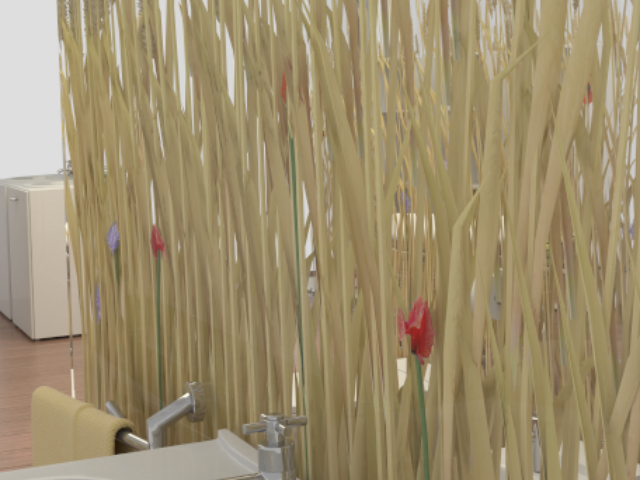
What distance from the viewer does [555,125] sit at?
761 mm

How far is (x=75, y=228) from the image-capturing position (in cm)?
211

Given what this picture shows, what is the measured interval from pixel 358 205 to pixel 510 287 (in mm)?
242

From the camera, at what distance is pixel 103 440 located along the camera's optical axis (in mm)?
1582

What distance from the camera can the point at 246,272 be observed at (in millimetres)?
1319

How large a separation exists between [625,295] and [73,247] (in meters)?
1.54

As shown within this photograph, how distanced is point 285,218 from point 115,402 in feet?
2.65

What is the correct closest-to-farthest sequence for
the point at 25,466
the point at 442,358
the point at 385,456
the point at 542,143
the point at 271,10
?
the point at 542,143 → the point at 442,358 → the point at 385,456 → the point at 271,10 → the point at 25,466

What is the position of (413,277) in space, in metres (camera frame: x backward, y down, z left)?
(-0.96, 0.03, -0.07)

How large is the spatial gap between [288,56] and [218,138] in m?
0.23

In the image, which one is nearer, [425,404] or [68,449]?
[425,404]

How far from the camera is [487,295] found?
86cm

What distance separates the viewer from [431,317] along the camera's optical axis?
936 mm

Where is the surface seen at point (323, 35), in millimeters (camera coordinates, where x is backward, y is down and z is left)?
(-1084, -179, -3)

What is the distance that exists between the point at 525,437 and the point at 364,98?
325mm

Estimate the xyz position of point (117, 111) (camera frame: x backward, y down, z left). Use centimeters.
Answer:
(-180, -19, 29)

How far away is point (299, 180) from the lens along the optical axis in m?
1.16

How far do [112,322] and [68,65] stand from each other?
0.47m

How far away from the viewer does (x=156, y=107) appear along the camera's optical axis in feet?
5.25

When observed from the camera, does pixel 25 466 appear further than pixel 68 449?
Yes

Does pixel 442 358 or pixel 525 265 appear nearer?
pixel 525 265

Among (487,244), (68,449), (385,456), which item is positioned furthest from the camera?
(68,449)

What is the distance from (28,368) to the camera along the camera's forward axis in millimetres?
6008
